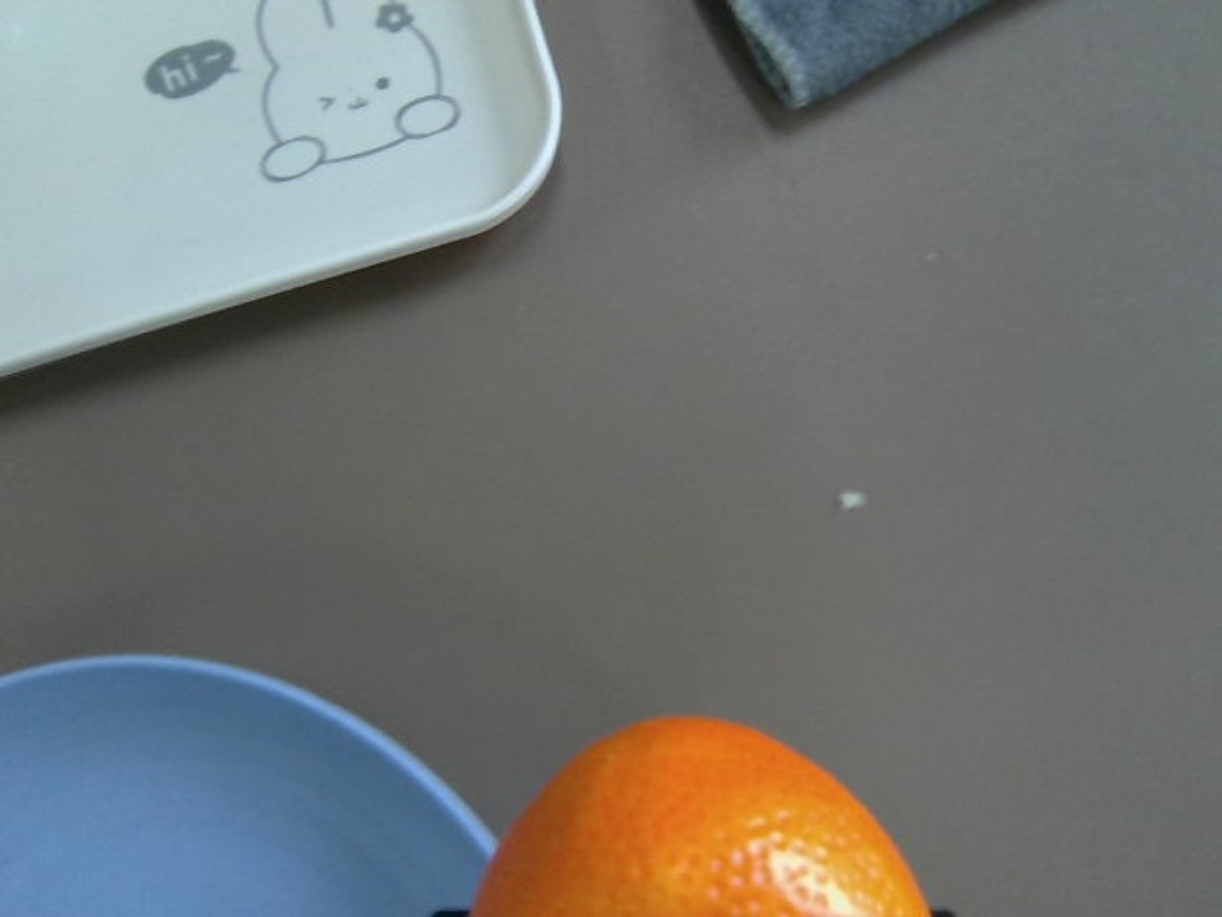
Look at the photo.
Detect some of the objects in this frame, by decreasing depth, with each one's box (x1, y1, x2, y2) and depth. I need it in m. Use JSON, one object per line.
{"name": "white tray", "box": [0, 0, 559, 374], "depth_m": 0.261}
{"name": "blue cloth", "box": [727, 0, 991, 109], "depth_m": 0.235}
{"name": "blue plate", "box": [0, 657, 493, 917], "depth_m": 0.228}

